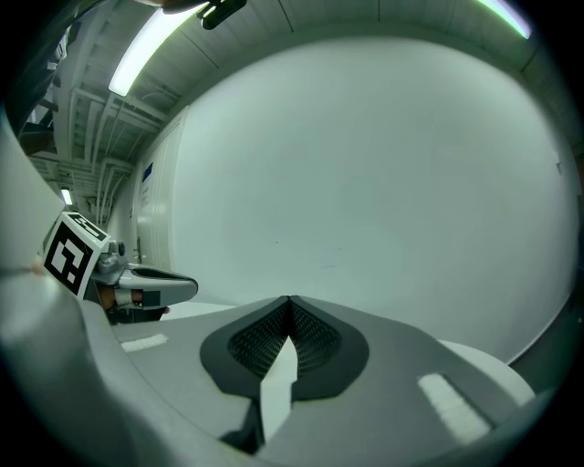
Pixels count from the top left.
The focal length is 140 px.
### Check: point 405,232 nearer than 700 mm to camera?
yes

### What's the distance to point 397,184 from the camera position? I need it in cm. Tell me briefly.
Looking through the camera, point 397,184 is about 32.0 cm away.

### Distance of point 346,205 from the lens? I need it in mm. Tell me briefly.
Looking through the camera, point 346,205 is about 370 mm away.

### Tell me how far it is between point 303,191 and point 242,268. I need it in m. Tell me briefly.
Measured in 3D, the distance from point 303,191 to point 242,268 is 0.346 m.

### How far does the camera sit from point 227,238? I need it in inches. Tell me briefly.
The camera is separated from point 227,238 by 19.9 in.

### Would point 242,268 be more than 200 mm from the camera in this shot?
yes

